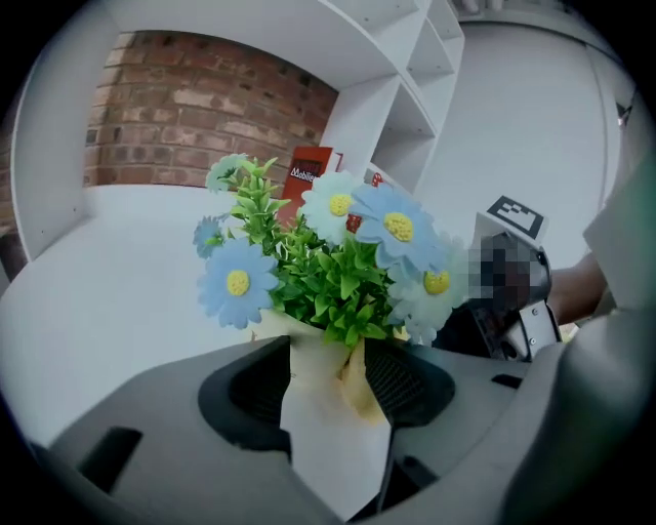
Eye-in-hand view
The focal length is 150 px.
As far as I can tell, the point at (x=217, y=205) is 37.1cm from the camera.
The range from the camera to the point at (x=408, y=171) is 48.5cm.
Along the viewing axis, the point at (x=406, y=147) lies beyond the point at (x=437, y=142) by 7.1cm.
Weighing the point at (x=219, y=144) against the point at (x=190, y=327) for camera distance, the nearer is the point at (x=190, y=327).
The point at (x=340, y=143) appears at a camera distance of 36.7cm.
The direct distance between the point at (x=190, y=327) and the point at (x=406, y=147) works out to 76.4cm.
